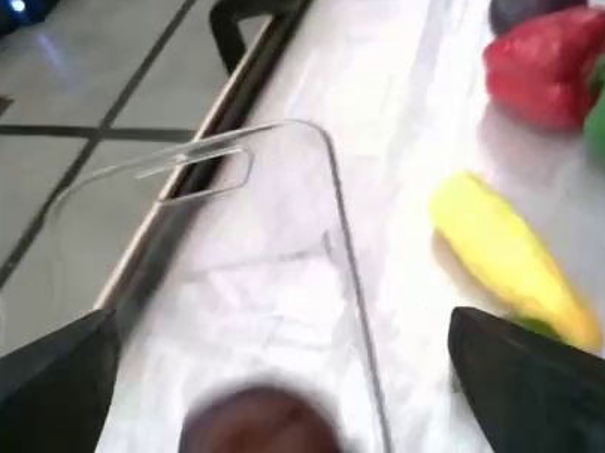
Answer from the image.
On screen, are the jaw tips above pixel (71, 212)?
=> no
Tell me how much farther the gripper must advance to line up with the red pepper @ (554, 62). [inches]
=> 8.7
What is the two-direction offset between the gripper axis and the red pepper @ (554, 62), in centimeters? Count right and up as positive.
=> 18.4, 6.3
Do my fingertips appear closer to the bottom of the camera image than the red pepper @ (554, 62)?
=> yes
